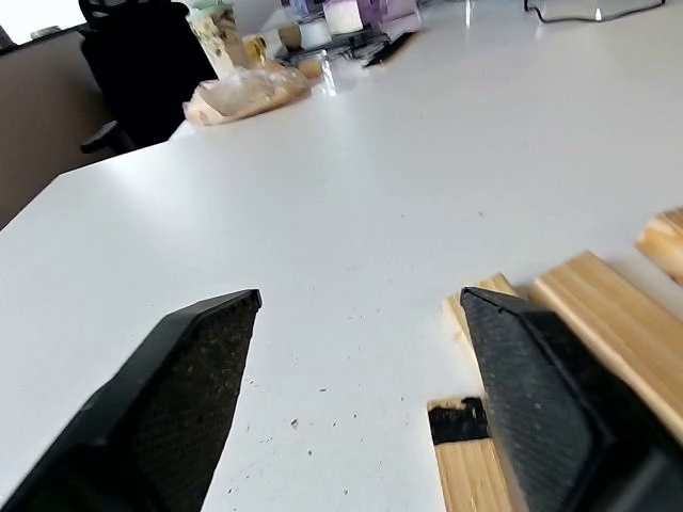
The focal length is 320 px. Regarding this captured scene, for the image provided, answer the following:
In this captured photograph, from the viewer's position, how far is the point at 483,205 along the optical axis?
241mm

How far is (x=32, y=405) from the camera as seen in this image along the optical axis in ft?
0.697

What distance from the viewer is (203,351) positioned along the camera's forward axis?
0.224ft

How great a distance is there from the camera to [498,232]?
21.9 centimetres

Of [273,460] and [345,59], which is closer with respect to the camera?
[273,460]

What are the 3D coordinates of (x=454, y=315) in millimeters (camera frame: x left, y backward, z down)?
(-54, -171, 21)

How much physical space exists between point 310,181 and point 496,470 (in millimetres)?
283

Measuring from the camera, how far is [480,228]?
0.739ft

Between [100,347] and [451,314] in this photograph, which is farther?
[100,347]

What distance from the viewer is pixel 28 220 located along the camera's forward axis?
1.463 ft

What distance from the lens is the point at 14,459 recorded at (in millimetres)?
188

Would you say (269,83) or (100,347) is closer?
(100,347)

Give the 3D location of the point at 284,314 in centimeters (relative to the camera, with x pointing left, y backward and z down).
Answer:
(4.5, -21.4, 2.5)

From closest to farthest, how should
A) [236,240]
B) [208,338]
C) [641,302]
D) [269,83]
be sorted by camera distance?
[208,338], [641,302], [236,240], [269,83]

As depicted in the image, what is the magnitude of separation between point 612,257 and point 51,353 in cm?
38.7

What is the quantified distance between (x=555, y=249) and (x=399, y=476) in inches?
6.21

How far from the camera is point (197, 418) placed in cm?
6.5

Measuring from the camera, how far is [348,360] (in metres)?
0.180

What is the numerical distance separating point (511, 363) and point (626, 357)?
9.5cm

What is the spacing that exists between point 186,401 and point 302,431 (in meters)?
0.111

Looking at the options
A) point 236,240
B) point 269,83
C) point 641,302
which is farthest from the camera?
point 269,83

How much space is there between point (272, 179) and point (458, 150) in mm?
192

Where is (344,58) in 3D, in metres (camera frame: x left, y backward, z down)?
(0.014, -0.621, -0.418)
